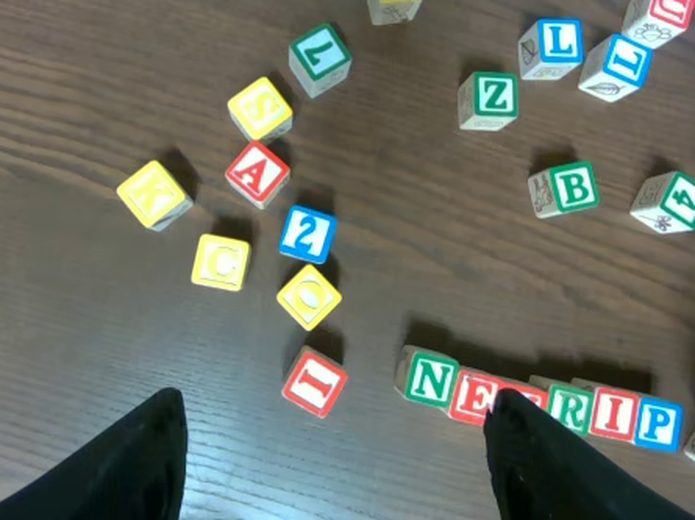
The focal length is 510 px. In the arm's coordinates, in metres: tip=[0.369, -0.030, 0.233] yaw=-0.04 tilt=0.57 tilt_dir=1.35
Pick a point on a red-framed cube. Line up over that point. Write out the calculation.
Red-framed cube: pixel (258, 174)
Spot straight below the gripper: (288, 328)
Gap right in the picture ≈ -0.020 m
Gap up in the picture ≈ 0.095 m
Picture right, in the arm's axes = (cos(yaw), sin(yaw)) = (cos(-0.04), sin(-0.04)) = (0.999, -0.040)
Picture up, in the arm's axes = (-sin(yaw), cos(yaw)) = (0.040, 0.999)
Move = gap right · picture right + gap up · picture up = -0.020 · (0.999, -0.040) + 0.095 · (0.040, 0.999) = (-0.016, 0.096) m
Target = tip + move = (0.369, -0.030) + (-0.016, 0.096) = (0.353, 0.066) m
Length of the move = √((-0.016)² + 0.096²) = 0.097 m
Already lined up (within 0.02 m)? 0.097 ≥ 0.02, so no
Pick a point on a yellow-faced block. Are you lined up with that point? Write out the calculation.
Yellow-faced block: pixel (310, 299)
Spot straight below the gripper: (288, 328)
Gap right in the picture ≈ 0.012 m
Gap up in the picture ≈ 0.020 m
Picture right, in the arm's axes = (cos(yaw), sin(yaw)) = (cos(-0.04), sin(-0.04)) = (0.999, -0.040)
Picture up, in the arm's axes = (-sin(yaw), cos(yaw)) = (0.040, 0.999)
Move = gap right · picture right + gap up · picture up = 0.012 · (0.999, -0.040) + 0.020 · (0.040, 0.999) = (0.013, 0.019) m
Target = tip + move = (0.369, -0.030) + (0.013, 0.019) = (0.382, -0.011) m
Length of the move = √(0.013² + 0.019²) = 0.023 m
Lined up (within 0.02 m)? 0.023 ≥ 0.02, so no
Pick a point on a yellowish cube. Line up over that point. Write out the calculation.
Yellowish cube: pixel (158, 200)
Spot straight below the gripper: (288, 328)
Gap right in the picture ≈ -0.079 m
Gap up in the picture ≈ 0.078 m
Picture right, in the arm's axes = (cos(yaw), sin(yaw)) = (cos(-0.04), sin(-0.04)) = (0.999, -0.040)
Picture up, in the arm's axes = (-sin(yaw), cos(yaw)) = (0.040, 0.999)
Move = gap right · picture right + gap up · picture up = -0.079 · (0.999, -0.040) + 0.078 · (0.040, 0.999) = (-0.076, 0.081) m
Target = tip + move = (0.369, -0.030) + (-0.076, 0.081) = (0.293, 0.051) m
Length of the move = √((-0.076)² + 0.081²) = 0.111 m
Already lined up (within 0.02 m)? 0.111 ≥ 0.02, so no
